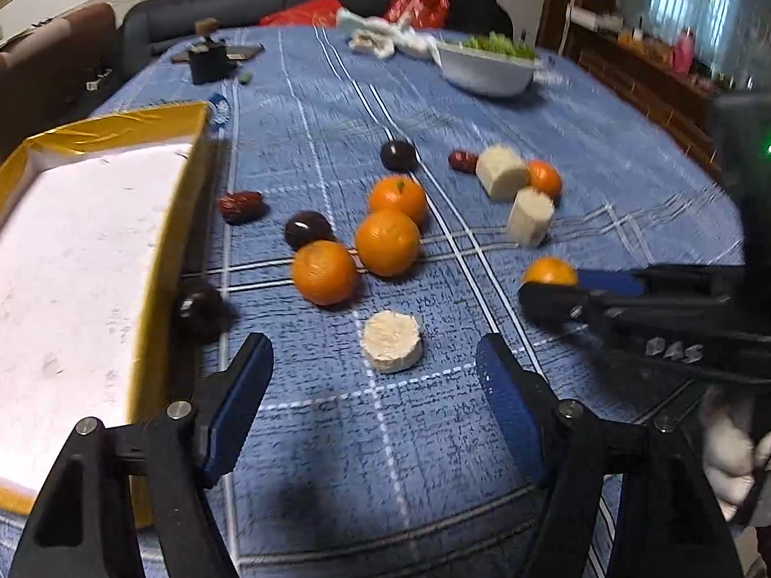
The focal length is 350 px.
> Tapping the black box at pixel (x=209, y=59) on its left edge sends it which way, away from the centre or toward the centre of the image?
toward the centre
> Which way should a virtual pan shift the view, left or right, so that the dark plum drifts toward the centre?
left
